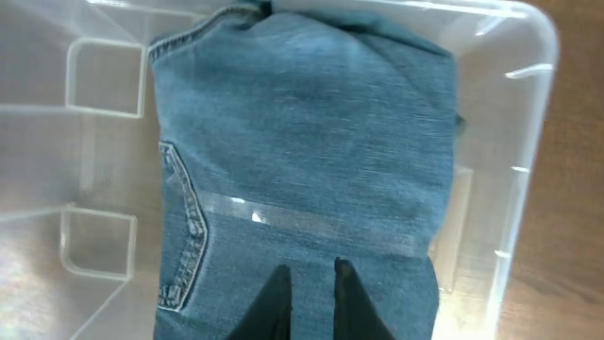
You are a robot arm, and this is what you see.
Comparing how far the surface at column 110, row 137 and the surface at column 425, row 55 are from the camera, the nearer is the surface at column 425, row 55.
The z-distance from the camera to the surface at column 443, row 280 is 31.8 cm.
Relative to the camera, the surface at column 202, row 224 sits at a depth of 19.5 cm.
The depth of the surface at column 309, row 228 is 19.0 cm.
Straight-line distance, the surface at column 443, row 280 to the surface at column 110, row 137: 37.6 cm.
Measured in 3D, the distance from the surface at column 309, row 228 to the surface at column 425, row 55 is 12.7 cm.
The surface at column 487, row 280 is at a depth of 31.6 cm.
